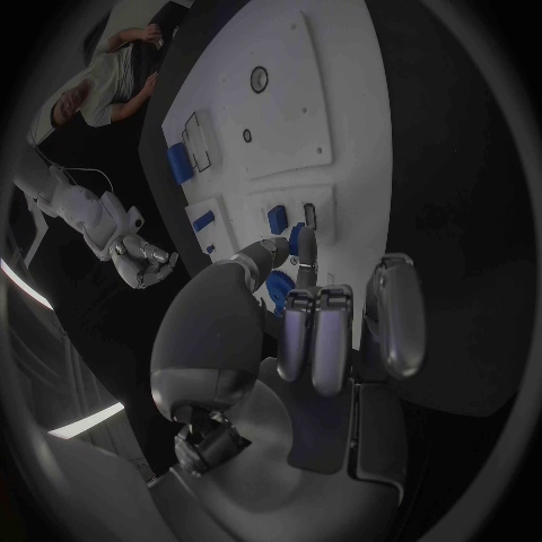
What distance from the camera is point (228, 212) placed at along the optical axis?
0.252 m

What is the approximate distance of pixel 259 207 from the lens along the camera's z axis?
0.628 feet

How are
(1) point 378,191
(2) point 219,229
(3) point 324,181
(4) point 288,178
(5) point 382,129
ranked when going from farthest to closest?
(2) point 219,229 > (4) point 288,178 > (3) point 324,181 > (1) point 378,191 > (5) point 382,129

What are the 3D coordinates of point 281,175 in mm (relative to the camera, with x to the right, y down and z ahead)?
(9, -85, 158)

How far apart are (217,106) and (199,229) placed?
157 mm

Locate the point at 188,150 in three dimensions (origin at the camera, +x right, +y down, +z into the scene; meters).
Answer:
(-0.159, -0.180, 0.227)

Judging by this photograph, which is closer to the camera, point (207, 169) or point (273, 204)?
point (273, 204)

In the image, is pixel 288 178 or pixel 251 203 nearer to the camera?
pixel 288 178

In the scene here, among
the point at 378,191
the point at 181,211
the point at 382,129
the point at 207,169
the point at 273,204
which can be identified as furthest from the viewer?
the point at 181,211

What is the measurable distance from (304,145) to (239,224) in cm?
15.7

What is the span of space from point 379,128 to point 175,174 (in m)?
0.309

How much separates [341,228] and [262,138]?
0.111m

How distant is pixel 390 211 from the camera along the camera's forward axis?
0.355ft

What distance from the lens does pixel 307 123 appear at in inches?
4.16

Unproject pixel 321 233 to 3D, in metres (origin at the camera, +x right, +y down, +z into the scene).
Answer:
(0.050, -0.033, 0.157)

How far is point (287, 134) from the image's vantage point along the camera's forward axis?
0.121 metres

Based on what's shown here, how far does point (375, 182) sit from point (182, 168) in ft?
0.974

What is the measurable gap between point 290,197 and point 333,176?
1.91 inches

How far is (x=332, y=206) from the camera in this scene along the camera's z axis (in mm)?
133

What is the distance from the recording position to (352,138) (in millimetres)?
98

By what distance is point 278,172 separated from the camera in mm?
158

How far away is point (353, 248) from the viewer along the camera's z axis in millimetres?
149
